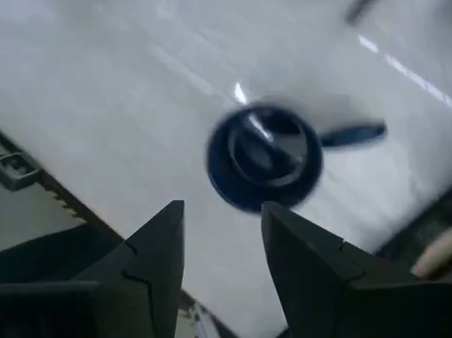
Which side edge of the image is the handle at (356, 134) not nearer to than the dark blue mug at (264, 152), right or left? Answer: left
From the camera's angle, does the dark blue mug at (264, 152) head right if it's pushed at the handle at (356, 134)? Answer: yes
